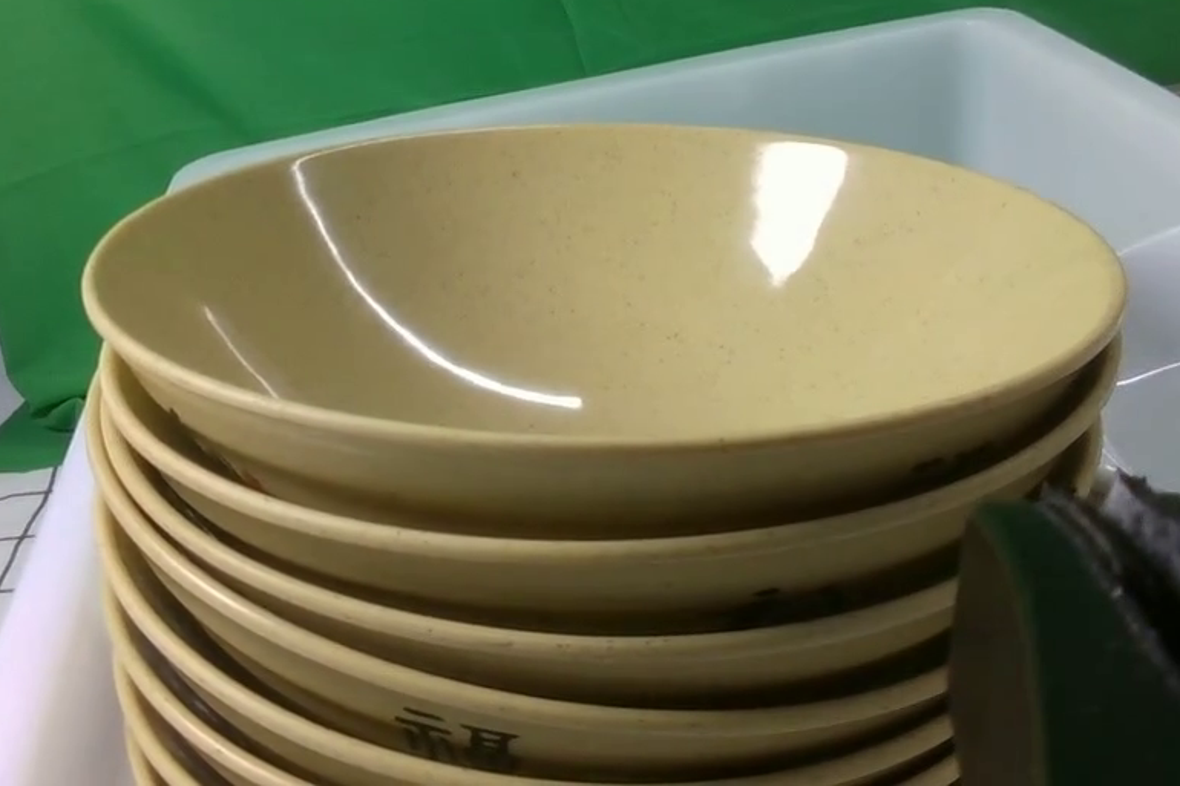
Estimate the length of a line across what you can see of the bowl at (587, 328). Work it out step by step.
True span ~ 18.0 cm
Edge pixels: (105, 339), (1118, 320)
Span in pixels = sqrt((1118 - 105)**2 + (339 - 320)**2) = 1013 px
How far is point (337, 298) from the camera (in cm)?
34.8
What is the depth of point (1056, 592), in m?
0.098
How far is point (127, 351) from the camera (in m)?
0.241
